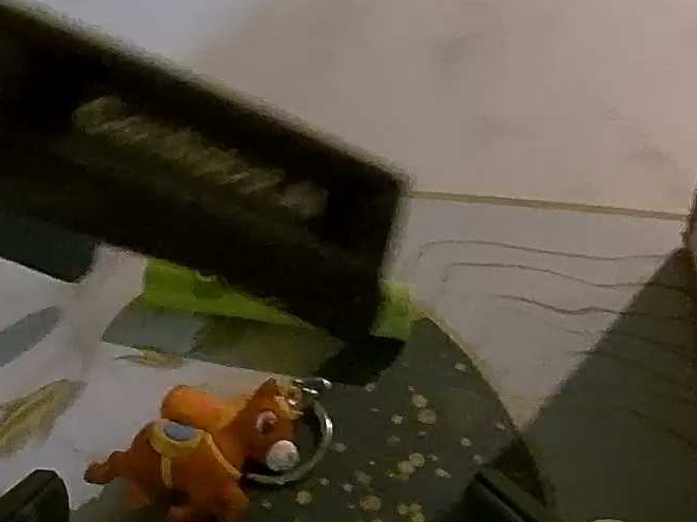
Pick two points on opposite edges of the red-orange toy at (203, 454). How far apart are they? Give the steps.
Physical size ≈ 4.5 cm
Endpoints: (154, 502), (279, 383)
Apparent size = sqrt((279 - 154)^2 + (502 - 383)^2) = 173 px
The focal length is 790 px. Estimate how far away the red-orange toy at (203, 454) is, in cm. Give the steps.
Distance = focal length * physical size / apparent size = 790 * 4.5 / 173 = 20.5 cm
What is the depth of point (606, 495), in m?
0.18
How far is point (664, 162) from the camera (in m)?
0.26
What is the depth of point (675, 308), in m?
0.22
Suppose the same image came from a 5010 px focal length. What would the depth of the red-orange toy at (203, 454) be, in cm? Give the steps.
Distance = focal length * physical size / apparent size = 5010 * 4.5 / 173 = 130.3 cm
